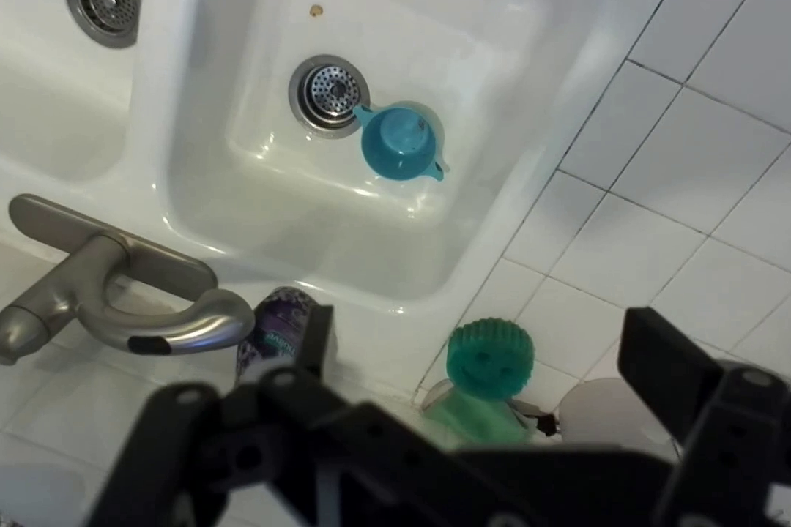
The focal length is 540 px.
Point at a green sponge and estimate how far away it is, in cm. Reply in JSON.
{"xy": [490, 361], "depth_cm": 60.2}
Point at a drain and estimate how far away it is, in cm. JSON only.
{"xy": [336, 89], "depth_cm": 71.2}
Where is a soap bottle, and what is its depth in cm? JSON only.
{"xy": [281, 322], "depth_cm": 59.7}
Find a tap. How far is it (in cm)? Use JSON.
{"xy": [67, 294], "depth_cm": 55.2}
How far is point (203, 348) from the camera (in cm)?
46.4
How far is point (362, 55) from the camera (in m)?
0.682
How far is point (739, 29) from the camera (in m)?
0.438
